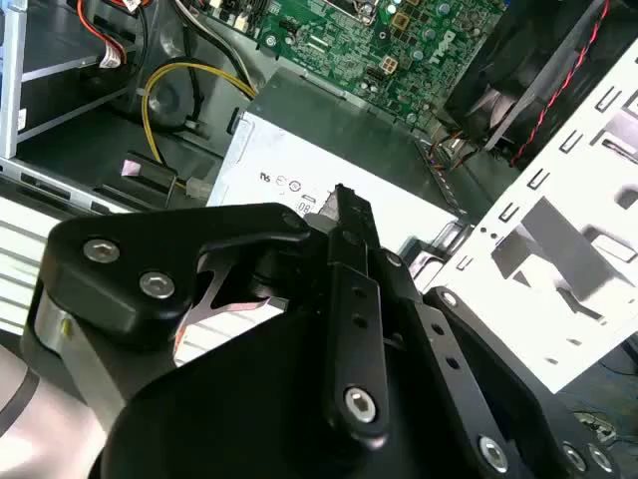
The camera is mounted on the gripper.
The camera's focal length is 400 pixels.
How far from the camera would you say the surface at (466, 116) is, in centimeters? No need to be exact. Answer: 25 centimeters
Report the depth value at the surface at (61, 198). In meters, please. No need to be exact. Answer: 0.22 meters
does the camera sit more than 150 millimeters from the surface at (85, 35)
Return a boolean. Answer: True
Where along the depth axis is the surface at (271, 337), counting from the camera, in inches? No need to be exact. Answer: 3 inches
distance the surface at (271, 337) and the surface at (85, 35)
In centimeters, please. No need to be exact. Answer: 30 centimeters
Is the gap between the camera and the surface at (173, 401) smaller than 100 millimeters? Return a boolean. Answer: True
